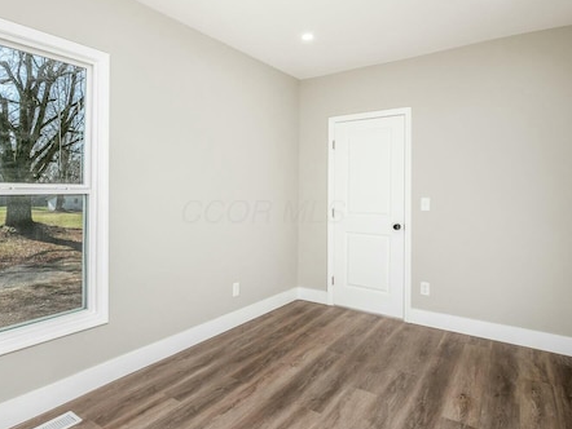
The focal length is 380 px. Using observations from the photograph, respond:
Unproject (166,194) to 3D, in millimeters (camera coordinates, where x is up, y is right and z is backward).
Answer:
(156, -932, -2904)

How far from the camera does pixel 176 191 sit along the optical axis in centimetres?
299

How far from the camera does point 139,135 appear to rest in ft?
8.76

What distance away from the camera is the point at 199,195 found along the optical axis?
10.6 ft

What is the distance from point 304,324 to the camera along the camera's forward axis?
12.3 ft

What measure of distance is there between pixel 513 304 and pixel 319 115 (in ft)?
8.74

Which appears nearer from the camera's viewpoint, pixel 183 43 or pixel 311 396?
pixel 311 396

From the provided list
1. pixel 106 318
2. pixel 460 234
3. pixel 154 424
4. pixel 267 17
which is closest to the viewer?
pixel 154 424

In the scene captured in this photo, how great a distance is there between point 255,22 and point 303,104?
1.58 m

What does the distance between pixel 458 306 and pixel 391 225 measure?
968mm

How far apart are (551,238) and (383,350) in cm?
164

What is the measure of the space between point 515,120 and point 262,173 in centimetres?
230

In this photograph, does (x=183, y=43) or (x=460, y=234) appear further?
(x=460, y=234)

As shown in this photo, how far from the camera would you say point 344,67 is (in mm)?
4113

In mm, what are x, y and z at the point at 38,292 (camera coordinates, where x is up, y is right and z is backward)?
(-474, -1506, -2236)

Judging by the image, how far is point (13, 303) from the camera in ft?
6.93

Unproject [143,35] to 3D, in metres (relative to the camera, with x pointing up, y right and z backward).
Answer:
(1.29, -1.03, -2.68)

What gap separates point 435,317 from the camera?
148 inches

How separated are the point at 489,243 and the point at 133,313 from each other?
303cm

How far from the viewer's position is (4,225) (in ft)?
6.70

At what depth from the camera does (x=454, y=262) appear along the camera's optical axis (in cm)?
367

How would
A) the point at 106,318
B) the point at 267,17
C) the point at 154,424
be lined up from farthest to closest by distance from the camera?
the point at 267,17
the point at 106,318
the point at 154,424
